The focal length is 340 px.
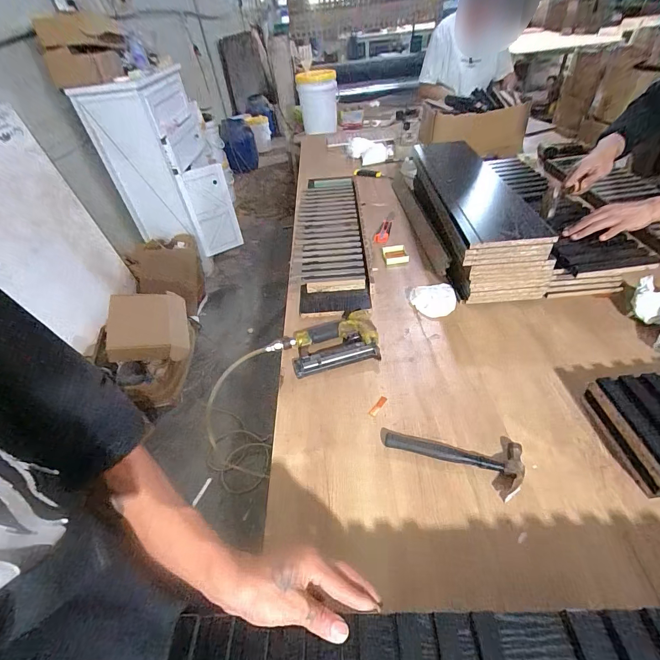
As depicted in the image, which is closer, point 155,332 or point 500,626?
point 500,626

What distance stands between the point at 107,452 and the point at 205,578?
0.150 m

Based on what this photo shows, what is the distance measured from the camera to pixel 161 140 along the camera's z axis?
212.2 cm

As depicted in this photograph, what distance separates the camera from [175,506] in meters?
0.328

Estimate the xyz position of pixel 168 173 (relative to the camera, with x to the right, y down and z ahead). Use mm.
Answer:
(-1028, -986, 2234)

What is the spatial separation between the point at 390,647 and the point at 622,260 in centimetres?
89.3

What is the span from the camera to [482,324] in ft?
2.532

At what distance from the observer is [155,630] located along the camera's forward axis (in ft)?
0.966

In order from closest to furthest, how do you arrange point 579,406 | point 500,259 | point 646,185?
point 579,406, point 500,259, point 646,185

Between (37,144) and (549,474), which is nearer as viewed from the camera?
(549,474)

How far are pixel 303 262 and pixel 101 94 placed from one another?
1732mm

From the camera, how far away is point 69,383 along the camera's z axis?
29.4cm

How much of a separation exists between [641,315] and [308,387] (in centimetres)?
72.9

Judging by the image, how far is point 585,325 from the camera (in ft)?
2.429

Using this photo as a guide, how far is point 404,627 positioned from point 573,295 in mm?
811

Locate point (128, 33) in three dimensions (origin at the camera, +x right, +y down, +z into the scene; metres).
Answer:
(-1.042, -1.525, 1.859)

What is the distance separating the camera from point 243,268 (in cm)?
271.6

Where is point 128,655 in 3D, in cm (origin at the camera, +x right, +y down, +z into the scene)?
(-16.0, 26.0, 26.1)

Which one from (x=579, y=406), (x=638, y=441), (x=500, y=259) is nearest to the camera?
(x=638, y=441)

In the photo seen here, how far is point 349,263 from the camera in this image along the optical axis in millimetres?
990

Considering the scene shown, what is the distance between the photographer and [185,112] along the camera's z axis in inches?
87.59

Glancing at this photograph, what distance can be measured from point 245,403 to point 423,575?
4.585 feet

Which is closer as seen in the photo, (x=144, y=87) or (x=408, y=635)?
(x=408, y=635)
